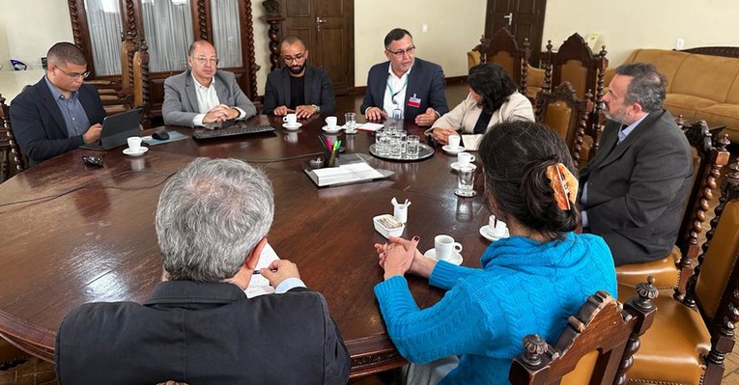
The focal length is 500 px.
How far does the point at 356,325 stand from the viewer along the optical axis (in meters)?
1.16

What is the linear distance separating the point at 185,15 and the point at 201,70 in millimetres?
2663

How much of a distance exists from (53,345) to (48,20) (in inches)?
203

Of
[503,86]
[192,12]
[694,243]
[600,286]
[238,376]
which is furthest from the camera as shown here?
[192,12]

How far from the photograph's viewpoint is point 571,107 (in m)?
2.73

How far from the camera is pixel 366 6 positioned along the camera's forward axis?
7617mm

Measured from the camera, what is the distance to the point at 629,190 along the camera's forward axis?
1967 mm

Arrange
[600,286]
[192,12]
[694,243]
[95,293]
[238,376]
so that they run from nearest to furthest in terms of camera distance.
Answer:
[238,376] → [600,286] → [95,293] → [694,243] → [192,12]

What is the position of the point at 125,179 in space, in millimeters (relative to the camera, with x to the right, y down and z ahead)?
(-998, -51, 2056)

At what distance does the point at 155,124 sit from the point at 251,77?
1.21 m

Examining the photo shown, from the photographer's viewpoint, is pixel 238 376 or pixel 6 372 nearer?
pixel 238 376

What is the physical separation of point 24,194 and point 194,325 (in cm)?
150

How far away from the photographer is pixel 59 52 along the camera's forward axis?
8.44 feet

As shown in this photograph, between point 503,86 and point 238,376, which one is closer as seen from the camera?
point 238,376

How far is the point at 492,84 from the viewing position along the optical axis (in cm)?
260

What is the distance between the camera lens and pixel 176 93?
3.12 metres

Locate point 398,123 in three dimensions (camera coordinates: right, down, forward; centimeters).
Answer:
(18, -43, 311)

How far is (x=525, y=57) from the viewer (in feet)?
15.8

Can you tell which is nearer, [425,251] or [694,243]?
[425,251]

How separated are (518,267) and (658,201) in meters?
1.17

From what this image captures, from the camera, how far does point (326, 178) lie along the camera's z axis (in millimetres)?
2008

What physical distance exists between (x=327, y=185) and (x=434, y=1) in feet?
23.6

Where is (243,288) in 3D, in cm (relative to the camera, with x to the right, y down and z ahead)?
(-26, 19, 103)
